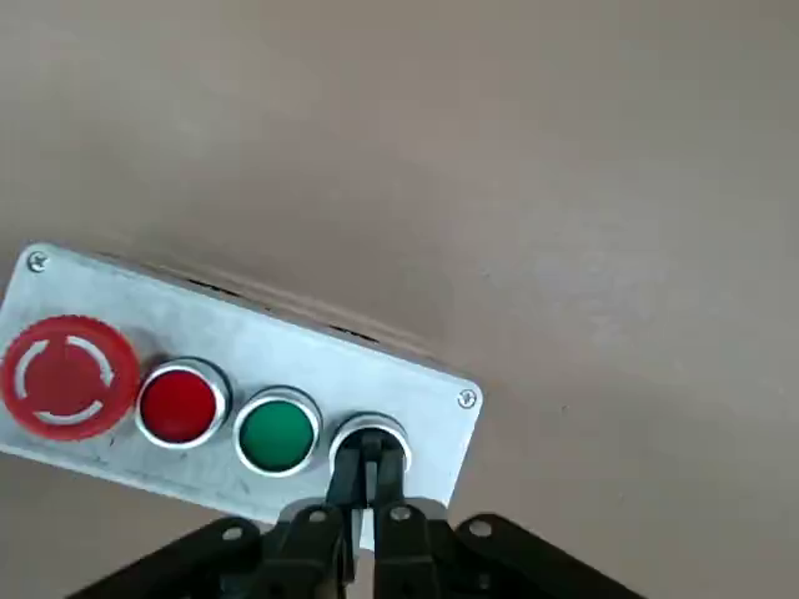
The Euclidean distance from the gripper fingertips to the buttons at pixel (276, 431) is 3 cm.
